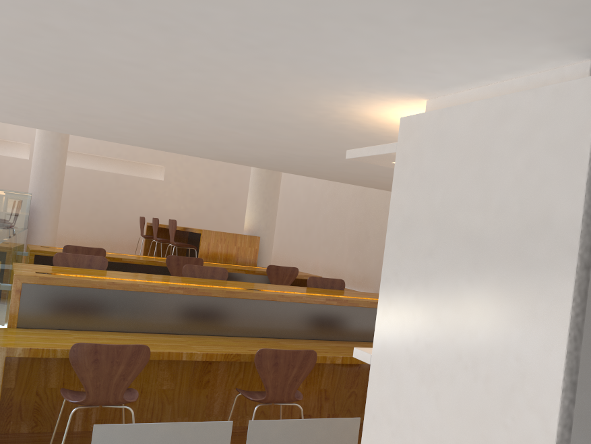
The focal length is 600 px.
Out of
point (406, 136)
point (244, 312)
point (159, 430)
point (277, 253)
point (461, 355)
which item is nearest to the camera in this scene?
point (461, 355)

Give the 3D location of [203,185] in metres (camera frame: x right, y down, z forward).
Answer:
(-1.68, -0.66, 11.00)

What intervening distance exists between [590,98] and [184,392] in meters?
3.65

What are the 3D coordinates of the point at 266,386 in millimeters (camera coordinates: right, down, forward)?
(-163, 924, 3351)

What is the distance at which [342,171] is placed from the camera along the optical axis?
1.92 metres

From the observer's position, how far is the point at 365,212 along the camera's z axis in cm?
872

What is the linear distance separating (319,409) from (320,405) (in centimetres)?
3

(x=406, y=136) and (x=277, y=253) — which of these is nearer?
(x=406, y=136)

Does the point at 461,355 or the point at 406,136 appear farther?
the point at 406,136

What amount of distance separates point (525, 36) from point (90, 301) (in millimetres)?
3473

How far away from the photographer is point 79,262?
448 centimetres

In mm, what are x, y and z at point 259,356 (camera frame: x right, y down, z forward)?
(-198, 747, 3307)

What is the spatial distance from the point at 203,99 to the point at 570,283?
73 cm

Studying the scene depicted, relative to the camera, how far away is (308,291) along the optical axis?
4791mm

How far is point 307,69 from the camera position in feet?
2.71

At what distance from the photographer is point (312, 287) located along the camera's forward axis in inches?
208

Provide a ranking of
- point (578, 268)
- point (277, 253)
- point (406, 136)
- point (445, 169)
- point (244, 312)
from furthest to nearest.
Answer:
point (277, 253), point (244, 312), point (406, 136), point (445, 169), point (578, 268)

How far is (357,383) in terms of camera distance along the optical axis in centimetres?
447

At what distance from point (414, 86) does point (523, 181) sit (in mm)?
233

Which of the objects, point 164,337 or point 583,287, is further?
point 164,337

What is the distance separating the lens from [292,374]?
11.2 ft

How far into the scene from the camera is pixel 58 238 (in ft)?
32.6

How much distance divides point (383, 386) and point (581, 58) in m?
0.51
